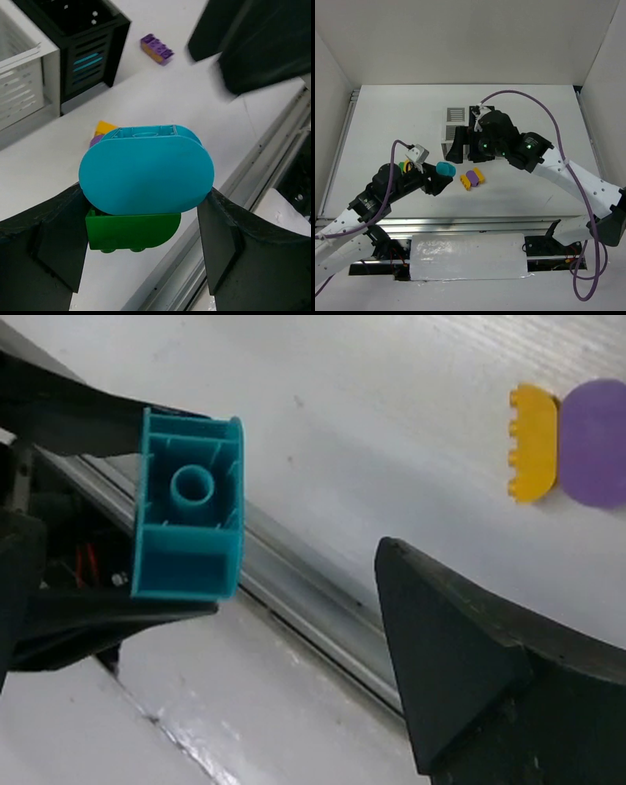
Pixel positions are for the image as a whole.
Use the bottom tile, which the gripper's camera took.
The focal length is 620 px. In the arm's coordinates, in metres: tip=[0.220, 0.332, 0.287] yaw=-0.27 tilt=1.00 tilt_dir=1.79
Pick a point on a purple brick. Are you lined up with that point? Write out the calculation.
Purple brick: at (604, 442)
Going straight down, the gripper lands at: (485, 494)
Error right in the image ≈ 0.064 m
Error up in the image ≈ 0.029 m
Image right, in the arm's axes = (cos(yaw), sin(yaw)) = (cos(-0.27), sin(-0.27)) = (0.964, -0.267)
Image up, in the arm's axes = (-sin(yaw), cos(yaw)) = (0.267, 0.964)
Move = error right · image right + error up · image up = 0.064 · (0.964, -0.267) + 0.029 · (0.267, 0.964) = (0.069, 0.011) m
New position = tip + move = (0.220, 0.332) + (0.069, 0.011) = (0.289, 0.343) m
Distance to move = √(0.069² + 0.011²) = 0.070 m
Lined up (within 0.02 m)? 0.070 ≥ 0.02, so no
